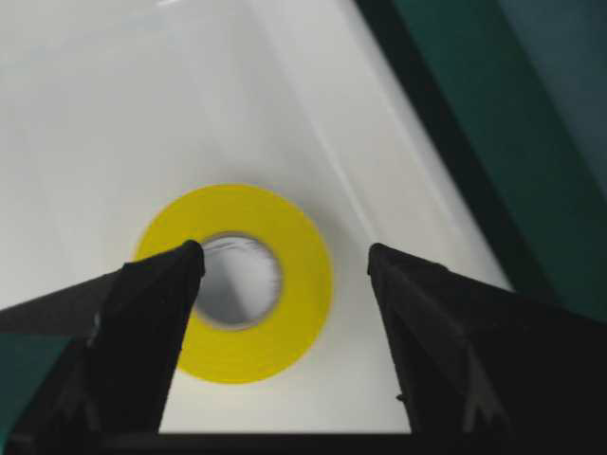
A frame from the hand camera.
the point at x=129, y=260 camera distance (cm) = 24
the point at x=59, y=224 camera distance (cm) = 24
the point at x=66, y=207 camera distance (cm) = 25
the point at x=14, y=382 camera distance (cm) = 8
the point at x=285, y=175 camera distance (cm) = 26
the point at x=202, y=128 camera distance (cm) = 26
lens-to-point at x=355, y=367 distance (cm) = 24
